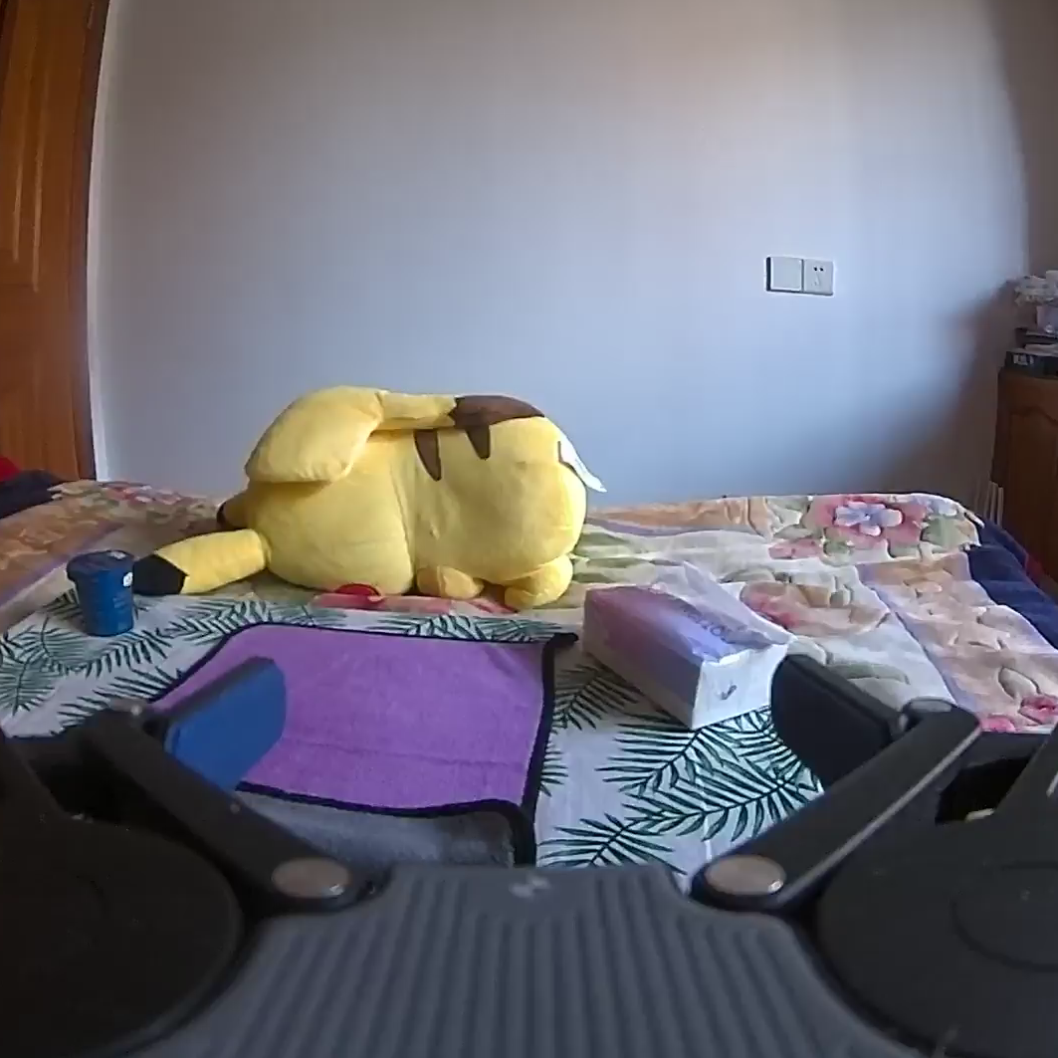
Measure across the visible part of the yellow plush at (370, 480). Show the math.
Physical size ≈ 21.6 cm
Edges: (366, 585), (374, 390)
Apparent size = √((374 − 366)² + (585 − 390)²) = 195 px
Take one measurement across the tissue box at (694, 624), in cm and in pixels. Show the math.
Physical size ≈ 10.0 cm
Edges: (644, 694), (721, 587)
Apparent size = √((721 − 644)² + (694 − 587)²) = 132 px
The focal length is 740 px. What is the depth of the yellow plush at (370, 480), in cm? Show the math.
Depth = focal length × physical size / apparent size = 740 × 21.6 / 195 = 82.0 cm
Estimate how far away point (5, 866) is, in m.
0.05
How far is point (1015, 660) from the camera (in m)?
0.60
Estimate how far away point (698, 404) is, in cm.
175.9
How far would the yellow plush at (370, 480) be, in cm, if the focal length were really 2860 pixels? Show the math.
Depth = focal length × physical size / apparent size = 2860 × 21.6 / 195 = 316.8 cm
